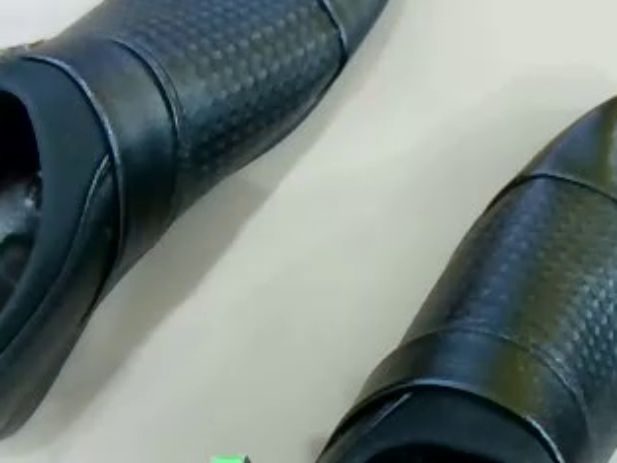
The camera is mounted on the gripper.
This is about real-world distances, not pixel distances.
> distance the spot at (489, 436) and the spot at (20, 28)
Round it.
25 centimeters
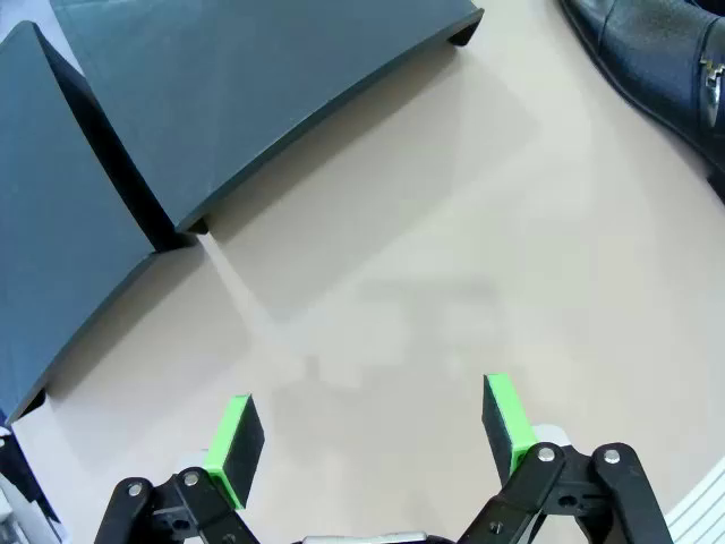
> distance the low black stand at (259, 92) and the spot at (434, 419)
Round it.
21 centimeters
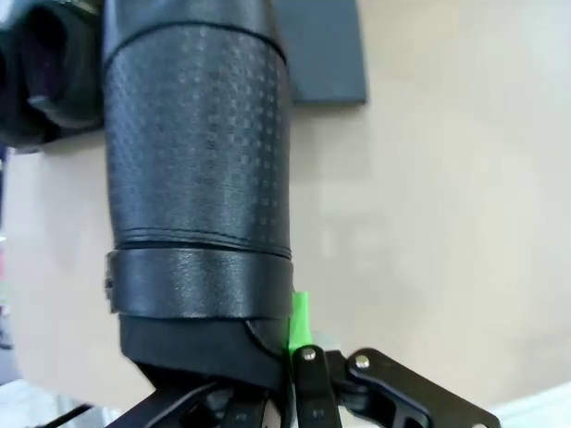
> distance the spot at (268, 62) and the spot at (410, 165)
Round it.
28 centimeters
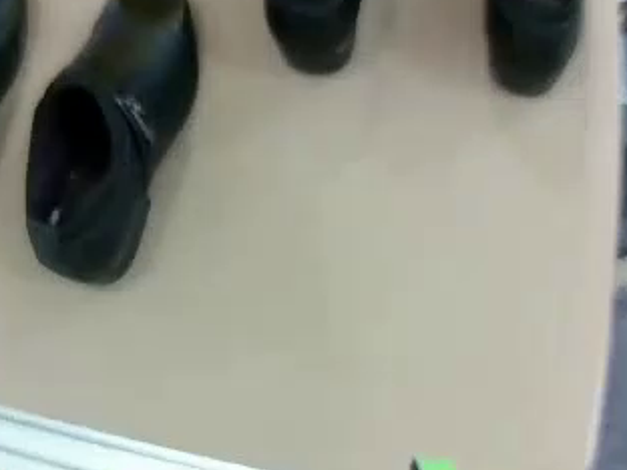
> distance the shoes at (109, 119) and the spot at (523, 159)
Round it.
30 centimeters
